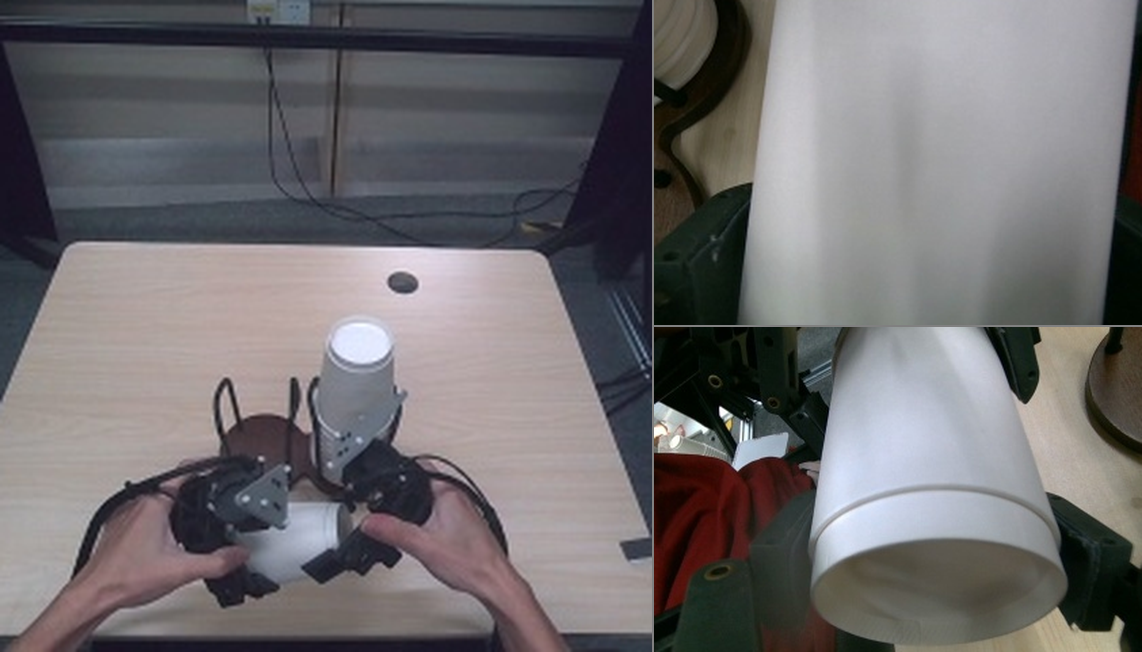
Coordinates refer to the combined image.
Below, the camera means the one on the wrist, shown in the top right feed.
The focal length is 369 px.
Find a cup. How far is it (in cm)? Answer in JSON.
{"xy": [941, 144], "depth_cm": 5.4}
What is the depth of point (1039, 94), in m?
0.053
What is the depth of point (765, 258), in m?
0.065
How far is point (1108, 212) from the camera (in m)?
0.063
